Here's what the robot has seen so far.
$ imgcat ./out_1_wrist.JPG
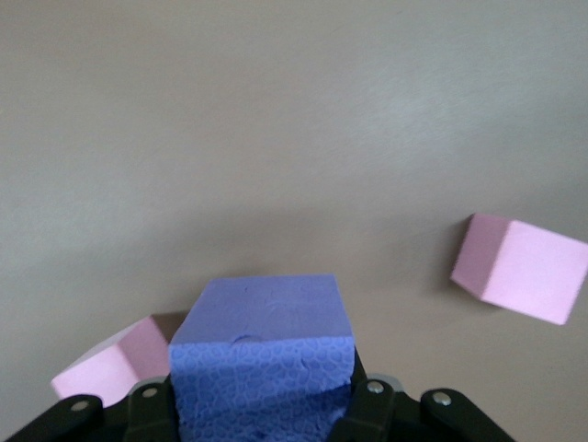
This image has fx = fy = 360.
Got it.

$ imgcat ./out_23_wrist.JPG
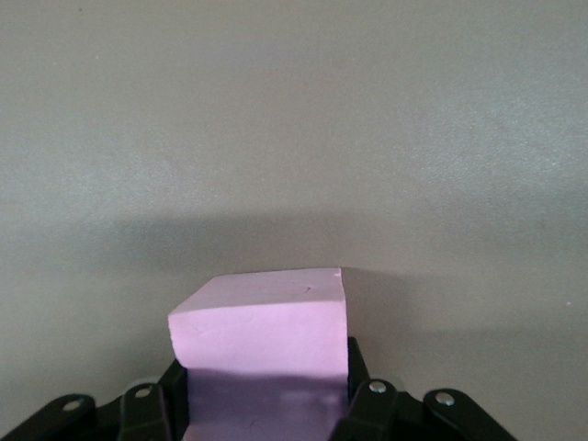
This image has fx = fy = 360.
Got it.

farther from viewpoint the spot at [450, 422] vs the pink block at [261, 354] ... The pink block at [261, 354]
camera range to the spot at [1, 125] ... 19.7cm
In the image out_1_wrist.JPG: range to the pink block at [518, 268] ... 24.8cm
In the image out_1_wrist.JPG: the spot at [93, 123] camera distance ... 30.6cm
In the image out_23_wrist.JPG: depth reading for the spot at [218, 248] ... 18.4cm
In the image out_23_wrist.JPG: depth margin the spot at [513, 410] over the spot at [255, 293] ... 2.9cm
